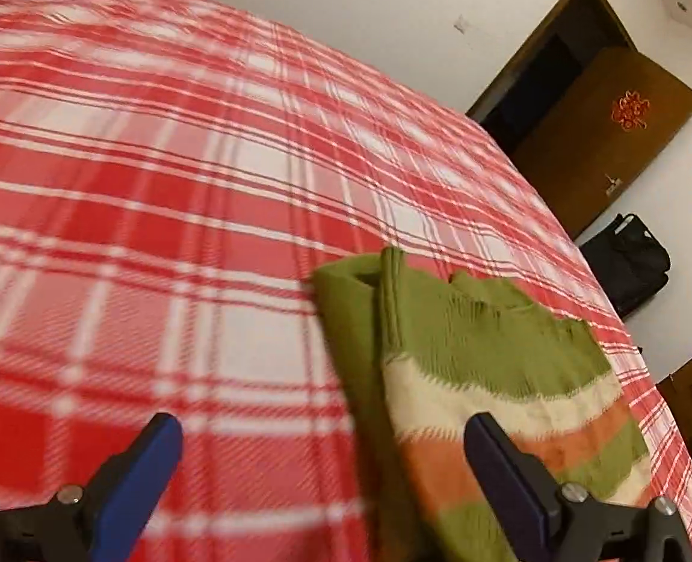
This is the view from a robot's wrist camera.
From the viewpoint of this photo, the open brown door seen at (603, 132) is 206 cm away.
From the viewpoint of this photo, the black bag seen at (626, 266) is 182 cm away.
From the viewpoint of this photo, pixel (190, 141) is 25 cm away.
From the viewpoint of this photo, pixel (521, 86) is 352 cm away.
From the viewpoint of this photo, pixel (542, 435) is 23 cm away.
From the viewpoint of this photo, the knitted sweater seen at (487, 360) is 26 cm away.
